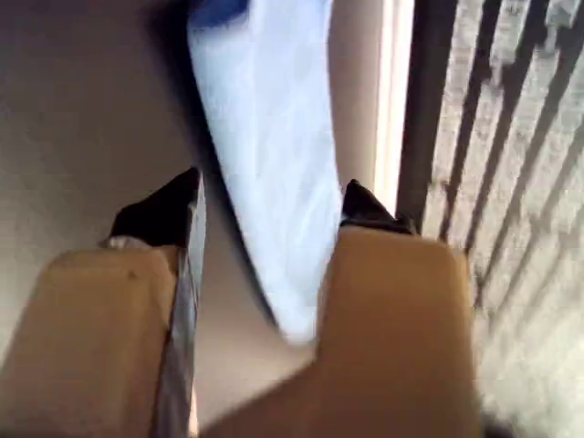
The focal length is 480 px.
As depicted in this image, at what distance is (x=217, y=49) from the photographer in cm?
20.7

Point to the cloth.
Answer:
(275, 164)
